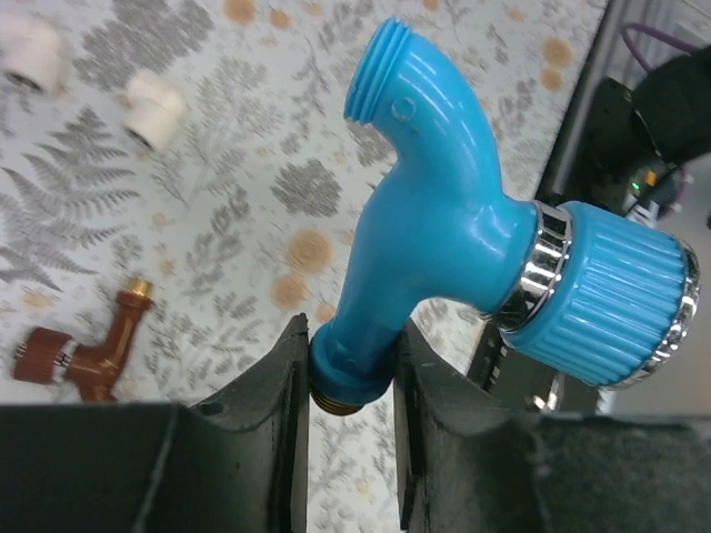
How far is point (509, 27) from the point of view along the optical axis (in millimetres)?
502

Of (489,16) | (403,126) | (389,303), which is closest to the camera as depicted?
(403,126)

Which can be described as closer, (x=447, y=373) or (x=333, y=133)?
(x=447, y=373)

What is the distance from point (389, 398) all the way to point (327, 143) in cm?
24.1

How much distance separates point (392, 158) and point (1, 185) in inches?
12.94

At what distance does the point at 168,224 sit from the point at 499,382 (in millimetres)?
326

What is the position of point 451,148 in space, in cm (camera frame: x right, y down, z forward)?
(1.7, -2.2, 8.2)

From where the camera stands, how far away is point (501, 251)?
87 mm

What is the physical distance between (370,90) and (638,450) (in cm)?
6.7

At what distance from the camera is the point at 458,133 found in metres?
0.081

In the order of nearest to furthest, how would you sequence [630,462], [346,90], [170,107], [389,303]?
1. [630,462]
2. [389,303]
3. [170,107]
4. [346,90]

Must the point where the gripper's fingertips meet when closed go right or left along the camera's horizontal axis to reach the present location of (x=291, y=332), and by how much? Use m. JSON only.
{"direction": "left", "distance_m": 0.019}

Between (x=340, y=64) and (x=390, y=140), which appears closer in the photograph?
(x=390, y=140)

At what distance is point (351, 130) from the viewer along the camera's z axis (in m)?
0.424

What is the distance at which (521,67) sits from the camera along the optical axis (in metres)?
0.494

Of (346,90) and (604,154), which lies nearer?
(346,90)

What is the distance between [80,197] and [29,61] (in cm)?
10.6

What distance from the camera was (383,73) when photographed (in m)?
0.076

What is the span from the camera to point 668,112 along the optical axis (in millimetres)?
374

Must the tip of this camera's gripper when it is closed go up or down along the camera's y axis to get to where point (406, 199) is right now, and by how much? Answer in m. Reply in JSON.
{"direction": "up", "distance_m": 0.034}

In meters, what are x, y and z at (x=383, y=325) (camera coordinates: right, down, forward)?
(0.005, 0.014, 0.109)

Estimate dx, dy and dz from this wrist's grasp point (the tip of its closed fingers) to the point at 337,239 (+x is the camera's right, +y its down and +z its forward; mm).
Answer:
(-21, -45, 248)

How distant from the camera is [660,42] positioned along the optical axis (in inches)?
22.00

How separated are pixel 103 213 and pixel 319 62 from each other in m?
0.245

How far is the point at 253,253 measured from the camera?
0.376 m

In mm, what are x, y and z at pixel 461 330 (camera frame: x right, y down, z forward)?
(93, 59, 409)

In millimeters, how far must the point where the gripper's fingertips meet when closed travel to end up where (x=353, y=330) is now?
38
